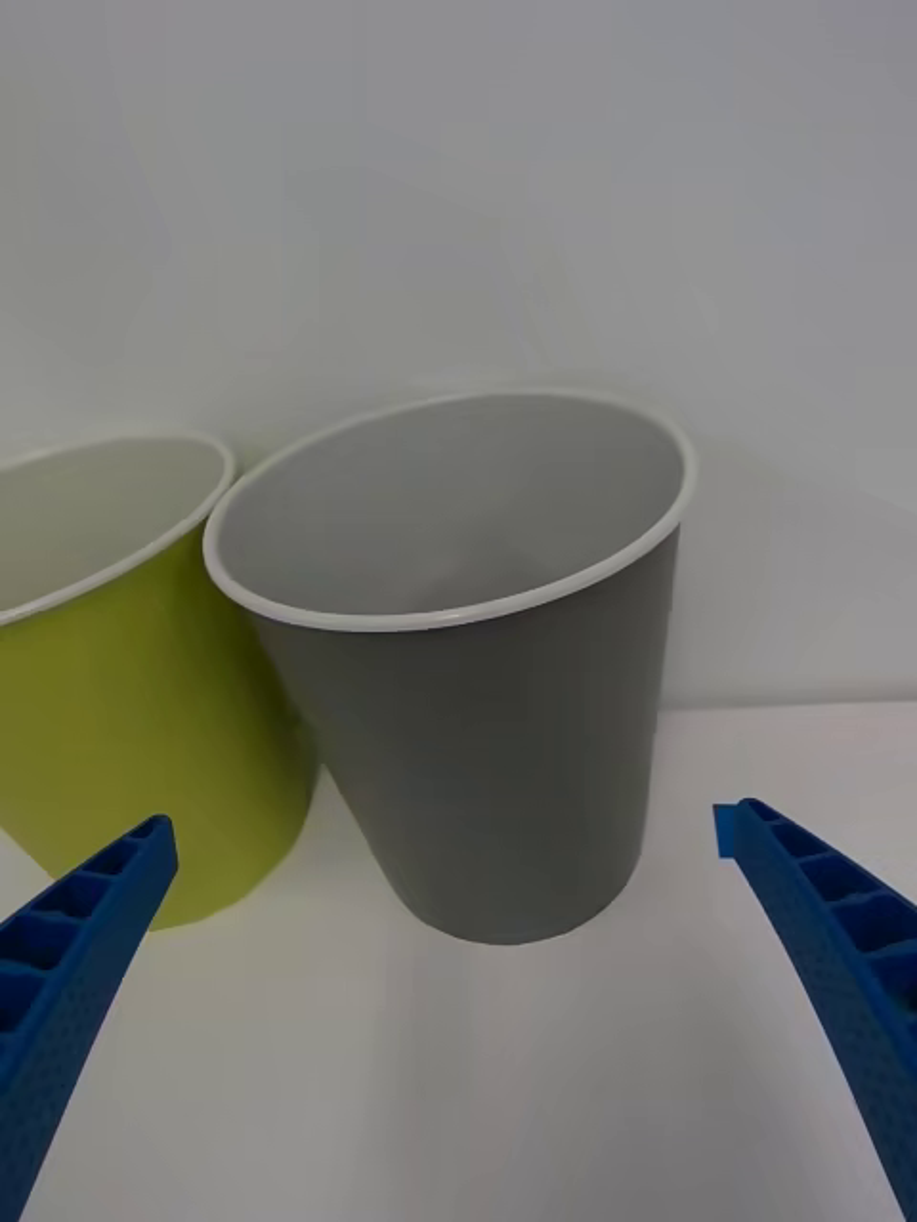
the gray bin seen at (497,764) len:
263 mm
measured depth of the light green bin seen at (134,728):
340 mm
